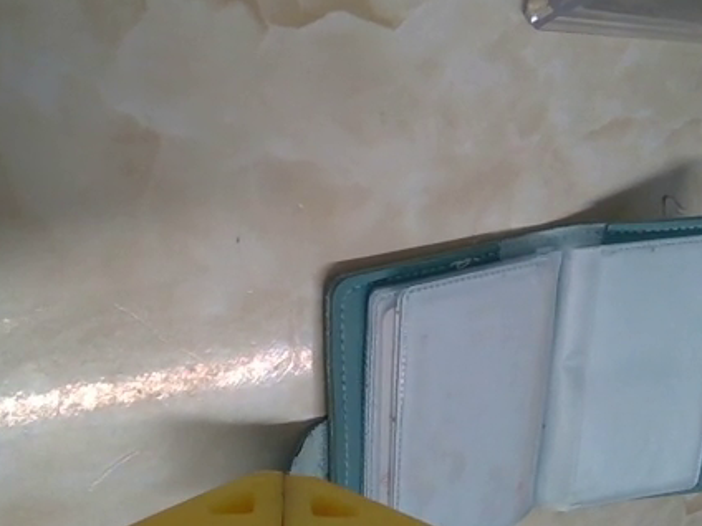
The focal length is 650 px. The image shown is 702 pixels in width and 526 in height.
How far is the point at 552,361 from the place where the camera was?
215 millimetres

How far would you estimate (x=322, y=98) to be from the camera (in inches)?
6.02

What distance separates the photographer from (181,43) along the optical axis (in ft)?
0.43

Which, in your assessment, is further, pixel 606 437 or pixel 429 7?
pixel 606 437

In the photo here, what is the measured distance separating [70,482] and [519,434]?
0.14 metres

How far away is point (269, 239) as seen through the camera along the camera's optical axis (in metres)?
0.15

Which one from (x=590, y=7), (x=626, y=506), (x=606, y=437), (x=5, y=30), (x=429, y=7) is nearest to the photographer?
(x=5, y=30)

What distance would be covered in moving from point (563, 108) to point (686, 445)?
0.13 meters

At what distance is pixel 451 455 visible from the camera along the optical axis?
0.646 feet

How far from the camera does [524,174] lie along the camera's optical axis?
0.20 meters

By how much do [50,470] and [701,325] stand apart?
0.666ft

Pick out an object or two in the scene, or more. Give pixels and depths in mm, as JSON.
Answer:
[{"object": "flat teal-blue bifold wallet", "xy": [555, 364], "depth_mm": 216}]

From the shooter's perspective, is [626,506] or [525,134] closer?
[525,134]

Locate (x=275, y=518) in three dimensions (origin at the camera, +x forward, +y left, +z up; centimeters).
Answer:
(7.6, 0.9, -3.0)

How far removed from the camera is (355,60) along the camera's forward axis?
0.509ft

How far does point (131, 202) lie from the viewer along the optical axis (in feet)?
0.44

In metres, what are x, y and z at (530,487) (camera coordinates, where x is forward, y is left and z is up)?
(0.226, -0.060, -0.076)

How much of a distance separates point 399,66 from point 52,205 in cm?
8.9
